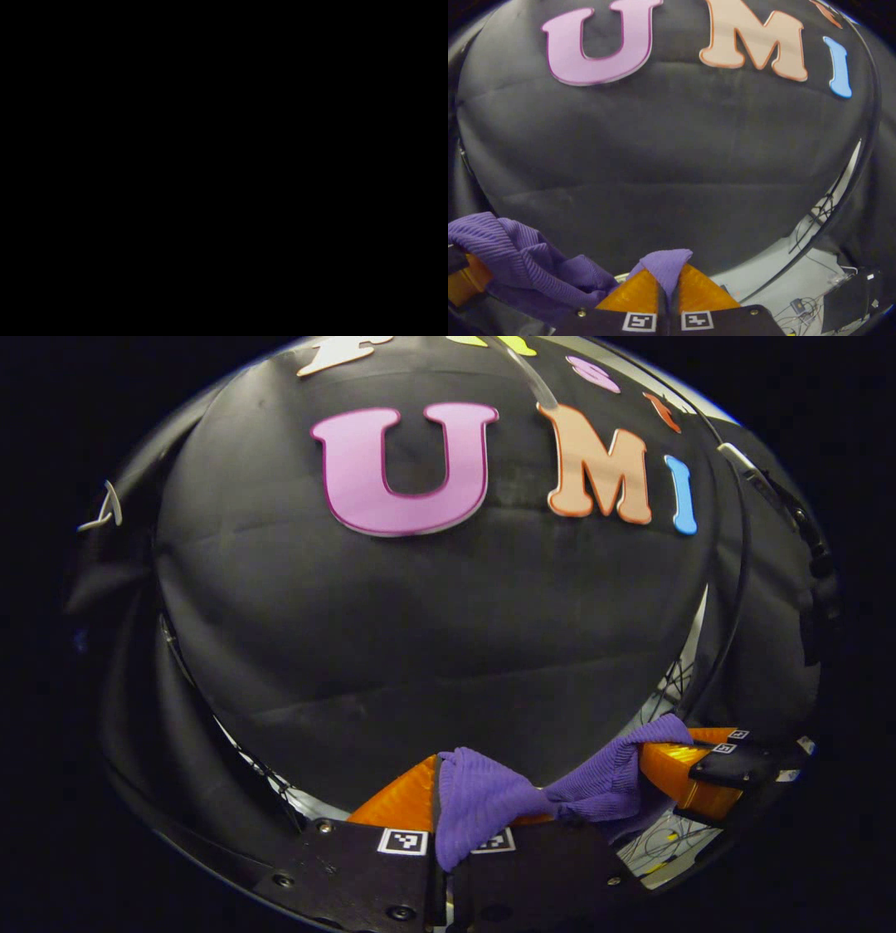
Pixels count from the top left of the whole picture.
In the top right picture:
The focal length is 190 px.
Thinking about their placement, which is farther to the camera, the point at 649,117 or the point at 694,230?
the point at 694,230

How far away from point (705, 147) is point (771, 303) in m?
1.099

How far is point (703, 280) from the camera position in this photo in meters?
0.099

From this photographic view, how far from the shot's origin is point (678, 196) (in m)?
0.505

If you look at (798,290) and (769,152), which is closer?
(769,152)

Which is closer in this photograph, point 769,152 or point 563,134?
point 563,134

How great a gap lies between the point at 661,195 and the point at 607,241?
0.273 metres

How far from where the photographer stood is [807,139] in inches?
18.17

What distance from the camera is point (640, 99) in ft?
1.264

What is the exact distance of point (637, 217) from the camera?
1.705 feet

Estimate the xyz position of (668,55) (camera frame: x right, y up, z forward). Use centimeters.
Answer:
(-0.4, 28.5, 34.3)

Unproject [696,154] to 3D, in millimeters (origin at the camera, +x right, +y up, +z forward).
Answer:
(62, 39, 459)

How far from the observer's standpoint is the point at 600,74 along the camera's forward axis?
34.6 centimetres

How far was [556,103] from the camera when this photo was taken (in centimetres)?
36.0

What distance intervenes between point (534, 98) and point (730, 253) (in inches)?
37.51

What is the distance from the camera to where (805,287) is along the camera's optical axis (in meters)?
0.706

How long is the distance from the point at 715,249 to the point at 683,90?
64.5 cm
